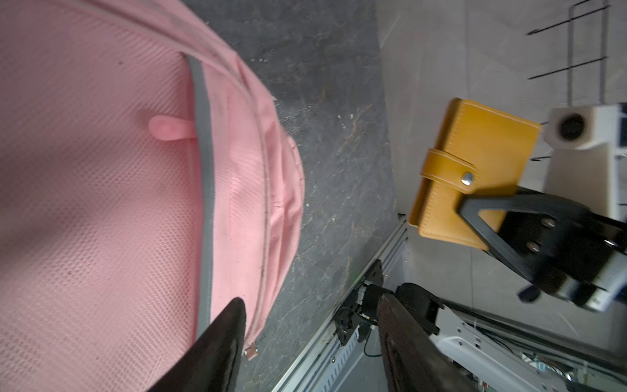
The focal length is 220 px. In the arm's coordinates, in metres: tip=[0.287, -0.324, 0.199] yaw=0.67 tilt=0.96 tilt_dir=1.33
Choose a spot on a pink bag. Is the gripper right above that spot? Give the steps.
Pink bag: pixel (153, 183)
Where the gripper would land: (221, 272)
Error right in the image ≈ -0.036 m
Error up in the image ≈ 0.056 m
Image right, in the arm's axes = (cos(yaw), sin(yaw)) = (cos(0.67), sin(0.67)) = (0.784, 0.621)
Image up, in the arm's axes = (-sin(yaw), cos(yaw)) = (-0.621, 0.784)
Move = error right × image right + error up × image up = -0.036 × (0.784, 0.621) + 0.056 × (-0.621, 0.784) = (-0.063, 0.022) m
Goal = tip + move = (0.287, -0.324) + (-0.063, 0.022) = (0.224, -0.302) m
Distance to move = √((-0.063)² + 0.022²) = 0.067 m
Lined up (within 0.02 m)? 0.067 ≥ 0.02, so no
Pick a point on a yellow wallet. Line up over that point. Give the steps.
Yellow wallet: pixel (477, 159)
Where the gripper would land: (221, 272)
Error right in the image ≈ 0.151 m
Error up in the image ≈ 0.076 m
Image right, in the arm's axes = (cos(yaw), sin(yaw)) = (cos(0.67), sin(0.67)) = (0.784, 0.621)
Image up, in the arm's axes = (-sin(yaw), cos(yaw)) = (-0.621, 0.784)
Move = error right × image right + error up × image up = 0.151 × (0.784, 0.621) + 0.076 × (-0.621, 0.784) = (0.071, 0.153) m
Goal = tip + move = (0.287, -0.324) + (0.071, 0.153) = (0.358, -0.171) m
Distance to move = √(0.071² + 0.153²) = 0.169 m
Lined up before moving (within 0.02 m)? 0.169 ≥ 0.02, so no
